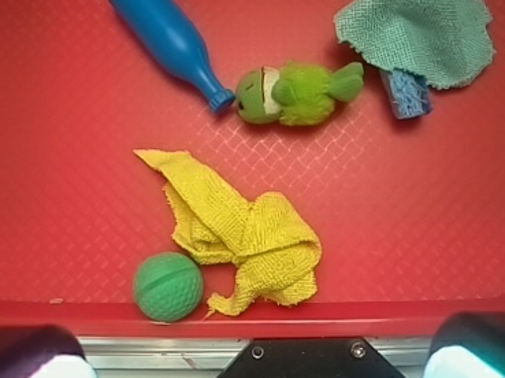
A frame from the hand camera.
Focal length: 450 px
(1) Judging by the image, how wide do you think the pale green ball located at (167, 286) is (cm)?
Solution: 4.1 cm
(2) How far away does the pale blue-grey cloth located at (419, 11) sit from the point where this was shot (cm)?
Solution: 27.6 cm
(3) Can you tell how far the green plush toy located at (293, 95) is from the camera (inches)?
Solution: 10.9 in
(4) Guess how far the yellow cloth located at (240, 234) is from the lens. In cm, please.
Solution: 26.6 cm
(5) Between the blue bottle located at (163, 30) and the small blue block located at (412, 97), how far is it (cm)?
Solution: 16.7 cm
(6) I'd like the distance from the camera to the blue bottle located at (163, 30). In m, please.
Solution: 0.292 m
